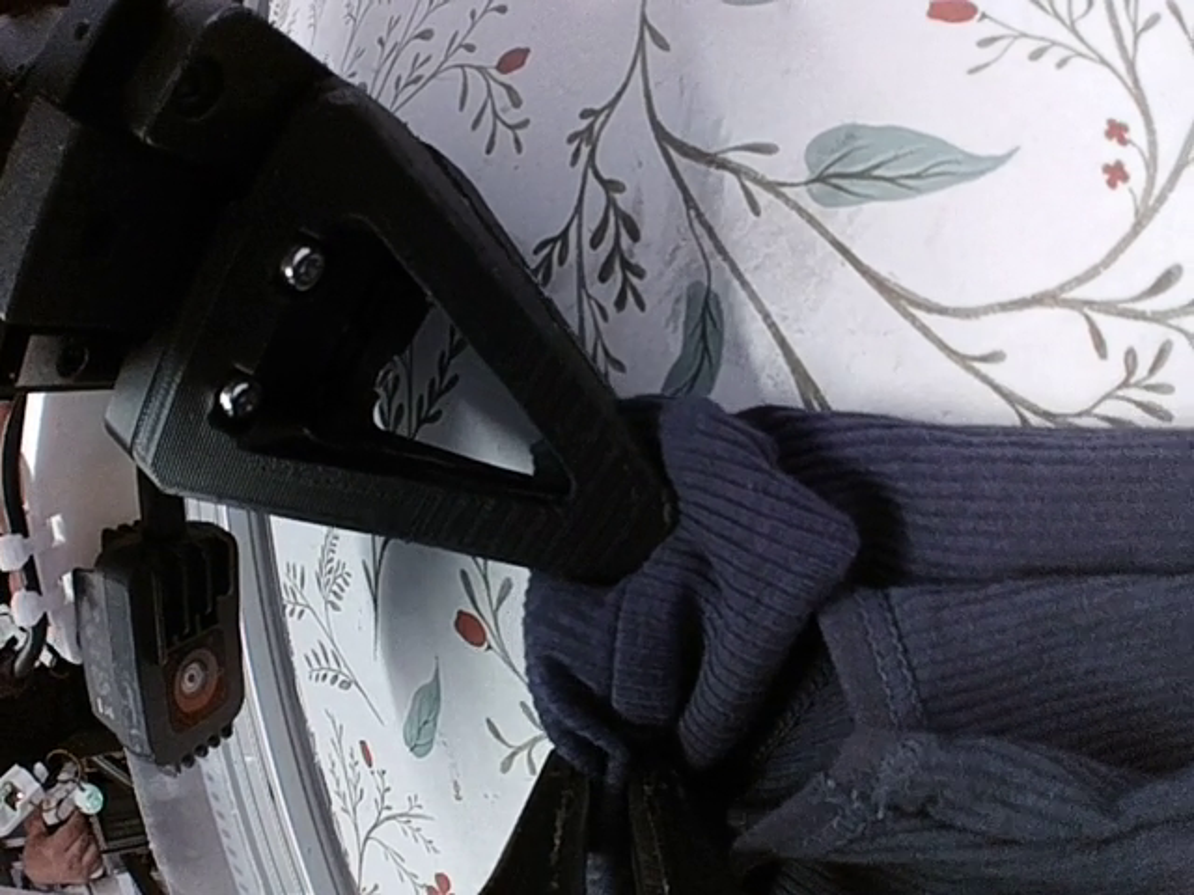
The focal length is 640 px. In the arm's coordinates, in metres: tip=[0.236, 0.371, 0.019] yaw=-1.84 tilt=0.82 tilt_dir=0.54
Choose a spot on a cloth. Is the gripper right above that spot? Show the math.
Cloth: at (902, 642)
Where the gripper would land: (649, 745)
Offset right in the picture: about 0.043 m
Offset up in the picture: about 0.023 m
Picture right, in the arm's axes = (cos(yaw), sin(yaw)) = (cos(-1.84), sin(-1.84)) = (-0.266, -0.964)
Picture up, in the arm's axes = (-sin(yaw), cos(yaw)) = (0.964, -0.266)
Move = offset right * picture right + offset up * picture up = 0.043 * (-0.266, -0.964) + 0.023 * (0.964, -0.266) = (0.011, -0.048) m
Target = tip + move = (0.236, 0.371) + (0.011, -0.048) = (0.247, 0.323) m
Length of the move = sqrt(0.011^2 + (-0.048)^2) = 0.049 m
Lined up (within 0.02 m)? 0.049 >= 0.02, so no
